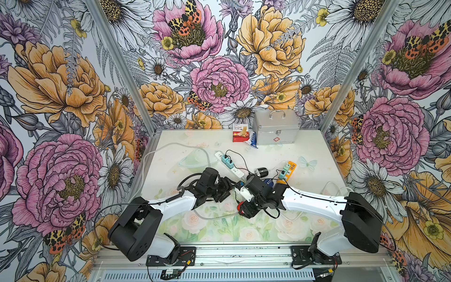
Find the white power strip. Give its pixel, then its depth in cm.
(219, 154), 108.1 cm
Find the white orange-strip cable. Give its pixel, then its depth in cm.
(340, 189), 92.0 cm
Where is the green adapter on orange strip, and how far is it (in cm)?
(282, 174), 93.2 cm
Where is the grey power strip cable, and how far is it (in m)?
(172, 144), 1.164 m
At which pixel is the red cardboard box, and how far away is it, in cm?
(241, 133), 116.6 cm
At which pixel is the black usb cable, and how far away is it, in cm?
(246, 169), 100.9 cm
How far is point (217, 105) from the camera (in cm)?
112.7
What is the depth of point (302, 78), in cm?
98.7
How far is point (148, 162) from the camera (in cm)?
108.5
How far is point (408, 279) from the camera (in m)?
0.680
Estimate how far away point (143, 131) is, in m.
1.170
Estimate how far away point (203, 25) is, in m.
0.797
